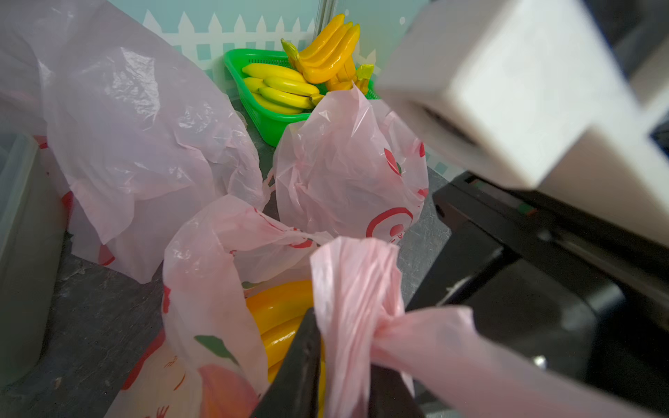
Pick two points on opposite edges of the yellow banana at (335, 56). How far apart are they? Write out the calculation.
True size ≈ 17.4 cm
Edges: (308, 80), (359, 37)
Size in the image = sqrt((359 - 308)^2 + (80 - 37)^2) = 67 px
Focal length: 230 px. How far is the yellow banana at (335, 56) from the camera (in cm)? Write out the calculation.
Depth = focal length * true size / size in the image = 230 * 17.4 / 67 = 59.7 cm
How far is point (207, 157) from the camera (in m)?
0.25
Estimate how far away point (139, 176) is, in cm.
20.5
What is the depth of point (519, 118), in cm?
4.4
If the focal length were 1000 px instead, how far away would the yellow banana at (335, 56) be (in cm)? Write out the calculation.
Depth = focal length * true size / size in the image = 1000 * 17.4 / 67 = 259.7 cm
